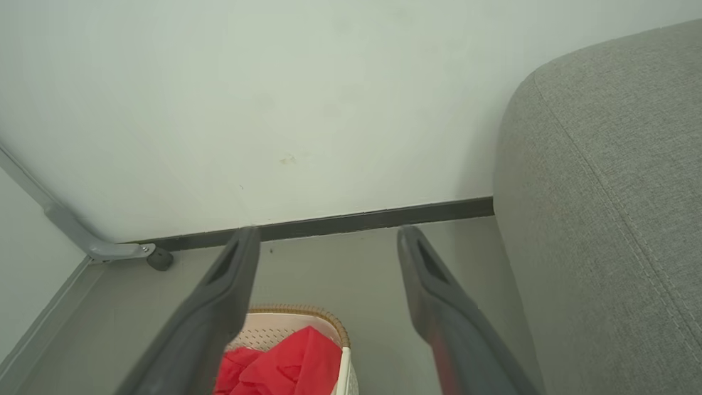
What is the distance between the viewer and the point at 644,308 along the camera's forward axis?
0.20 metres

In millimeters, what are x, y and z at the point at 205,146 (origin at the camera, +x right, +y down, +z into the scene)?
(-288, -101, 697)

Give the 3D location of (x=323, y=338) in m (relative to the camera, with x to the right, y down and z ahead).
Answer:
(-0.035, 0.183, 0.441)

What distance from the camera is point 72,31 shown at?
0.57 m

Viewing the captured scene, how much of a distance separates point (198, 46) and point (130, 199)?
45.8cm

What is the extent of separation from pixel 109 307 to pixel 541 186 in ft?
3.19

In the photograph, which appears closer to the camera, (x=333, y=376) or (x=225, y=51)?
(x=333, y=376)

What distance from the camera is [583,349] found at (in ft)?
0.83

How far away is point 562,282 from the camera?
29.5cm

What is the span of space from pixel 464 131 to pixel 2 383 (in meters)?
1.08

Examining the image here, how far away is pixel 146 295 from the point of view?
82.7 centimetres

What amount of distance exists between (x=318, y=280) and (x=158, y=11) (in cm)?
53.4

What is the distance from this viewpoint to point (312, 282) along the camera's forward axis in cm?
71.3

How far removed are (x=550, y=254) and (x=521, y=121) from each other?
0.566 ft

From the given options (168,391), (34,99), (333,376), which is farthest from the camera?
(34,99)

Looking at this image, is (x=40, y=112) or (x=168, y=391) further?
(x=40, y=112)

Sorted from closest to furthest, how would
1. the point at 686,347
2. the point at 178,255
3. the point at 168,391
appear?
the point at 168,391 → the point at 686,347 → the point at 178,255

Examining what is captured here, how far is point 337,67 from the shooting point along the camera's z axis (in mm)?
562

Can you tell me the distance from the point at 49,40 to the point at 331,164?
52.9 cm

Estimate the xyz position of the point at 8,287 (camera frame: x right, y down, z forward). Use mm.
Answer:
(-765, 199, 722)

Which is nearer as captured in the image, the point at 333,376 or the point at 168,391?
the point at 168,391

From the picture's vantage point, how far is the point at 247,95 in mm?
612

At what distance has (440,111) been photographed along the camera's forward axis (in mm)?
586
